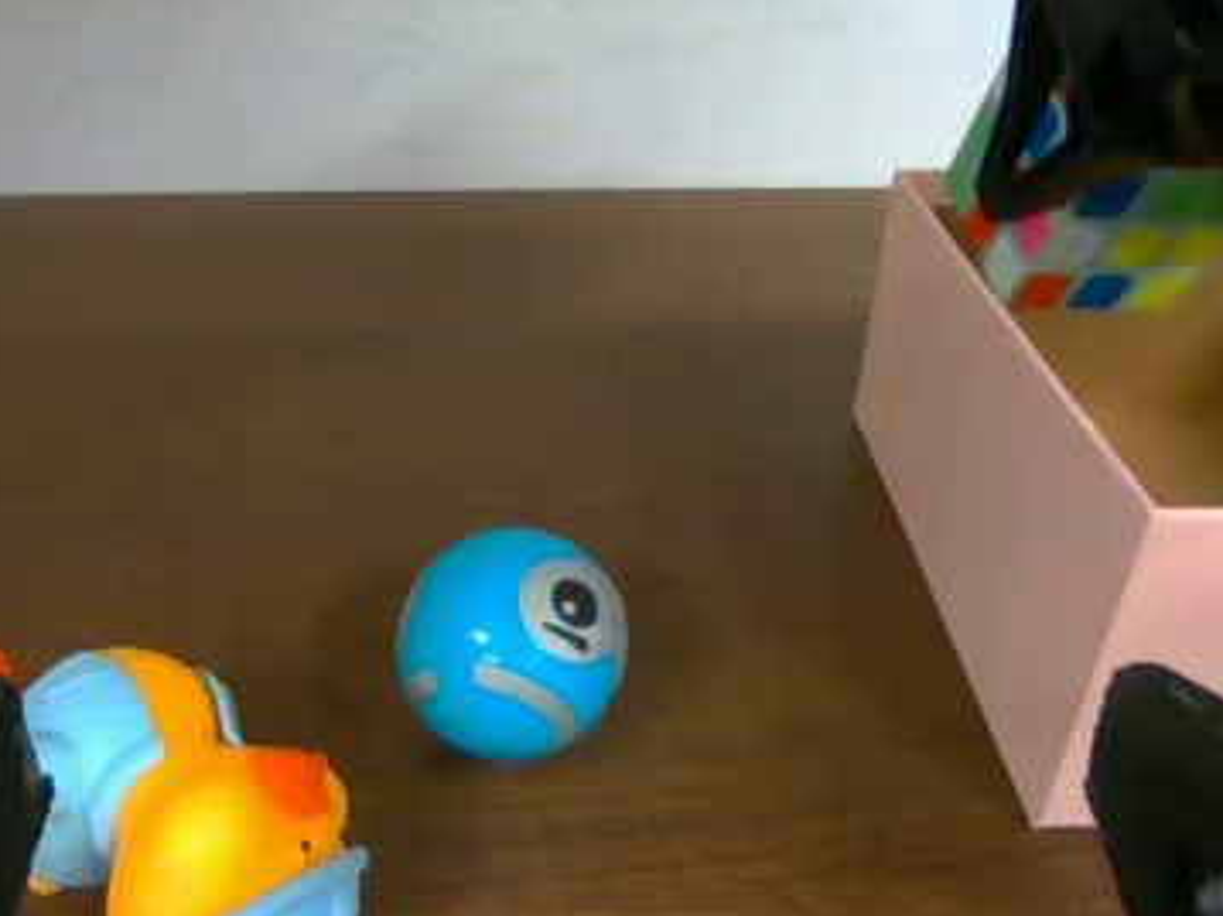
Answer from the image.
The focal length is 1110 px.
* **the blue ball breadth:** 5 centimeters
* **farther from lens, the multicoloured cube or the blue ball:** The multicoloured cube
